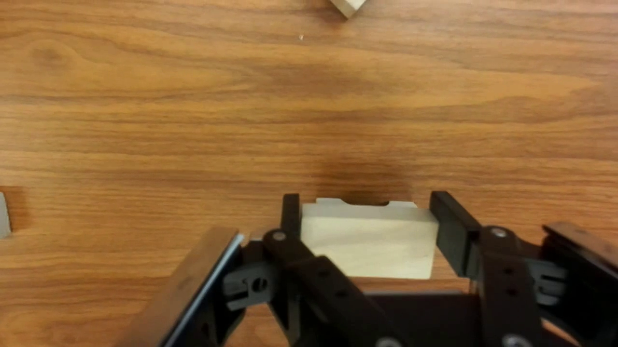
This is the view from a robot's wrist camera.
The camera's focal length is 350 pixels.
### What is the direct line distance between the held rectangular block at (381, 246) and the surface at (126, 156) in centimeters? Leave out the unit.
16.6

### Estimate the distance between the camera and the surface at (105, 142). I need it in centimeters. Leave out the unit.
22.0

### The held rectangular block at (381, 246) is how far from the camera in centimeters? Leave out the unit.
16.3

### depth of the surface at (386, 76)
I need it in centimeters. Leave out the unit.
20.9

